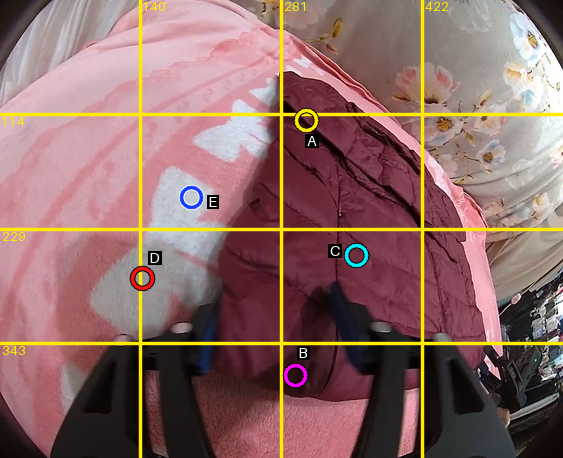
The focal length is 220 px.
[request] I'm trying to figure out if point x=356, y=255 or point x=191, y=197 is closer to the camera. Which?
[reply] point x=191, y=197
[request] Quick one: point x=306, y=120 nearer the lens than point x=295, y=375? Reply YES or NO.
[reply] NO
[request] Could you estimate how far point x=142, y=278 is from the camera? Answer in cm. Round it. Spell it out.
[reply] ten centimetres
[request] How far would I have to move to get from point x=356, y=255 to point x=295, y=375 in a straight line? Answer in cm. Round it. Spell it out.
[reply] eleven centimetres
